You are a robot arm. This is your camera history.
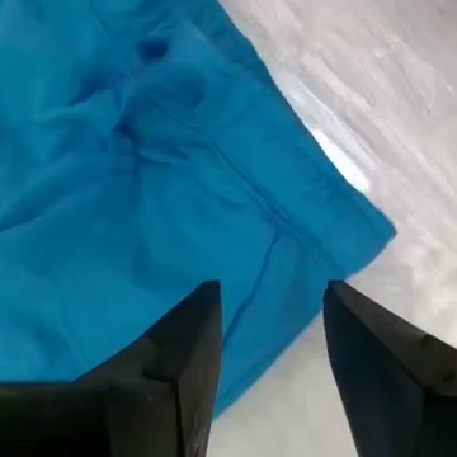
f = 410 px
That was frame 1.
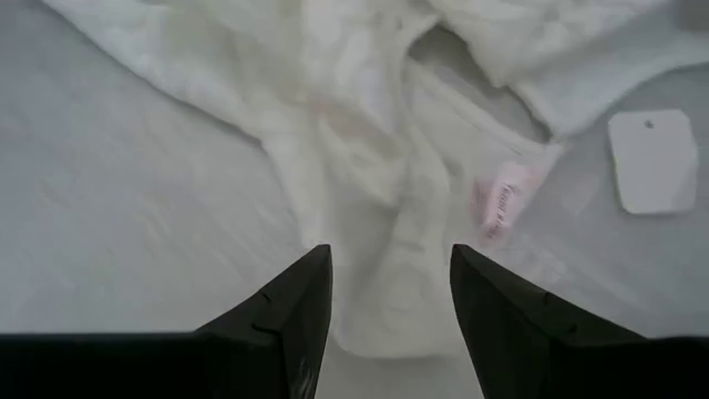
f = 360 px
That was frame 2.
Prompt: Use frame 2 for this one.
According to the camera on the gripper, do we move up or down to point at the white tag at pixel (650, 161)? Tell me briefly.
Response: Up, toward the white tag at pixel (650, 161).

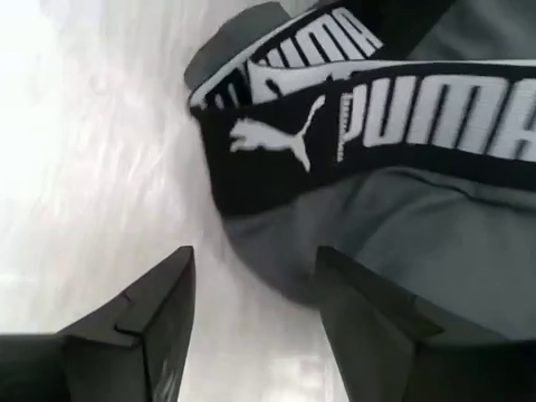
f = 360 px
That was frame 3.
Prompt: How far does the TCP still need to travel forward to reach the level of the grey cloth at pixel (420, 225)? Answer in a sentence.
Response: That'd be 1.5 inches.

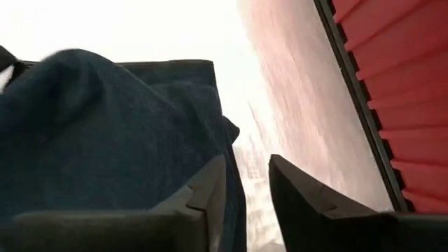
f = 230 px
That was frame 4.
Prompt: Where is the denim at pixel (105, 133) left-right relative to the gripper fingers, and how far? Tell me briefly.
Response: Roughly 4.9 inches left.

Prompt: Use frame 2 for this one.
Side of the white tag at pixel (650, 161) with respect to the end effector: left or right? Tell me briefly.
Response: Should be right.

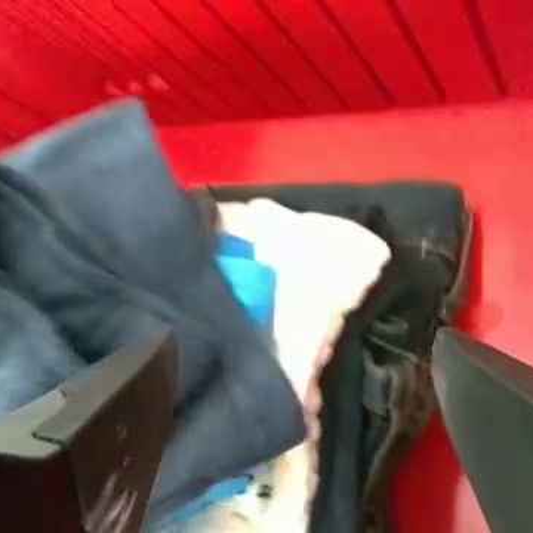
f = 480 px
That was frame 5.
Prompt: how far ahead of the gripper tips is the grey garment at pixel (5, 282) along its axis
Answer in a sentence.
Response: It's 1.9 inches.

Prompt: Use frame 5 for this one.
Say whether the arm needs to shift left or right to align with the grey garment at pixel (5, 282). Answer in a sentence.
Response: It's left for the grey garment at pixel (5, 282).

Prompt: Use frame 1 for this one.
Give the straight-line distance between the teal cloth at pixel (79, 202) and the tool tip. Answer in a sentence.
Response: It measures 5.1 inches.

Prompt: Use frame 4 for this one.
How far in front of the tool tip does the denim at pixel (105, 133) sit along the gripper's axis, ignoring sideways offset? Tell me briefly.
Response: 4.0 inches along the approach axis.

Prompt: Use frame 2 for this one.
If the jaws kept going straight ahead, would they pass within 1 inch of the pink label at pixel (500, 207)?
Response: no

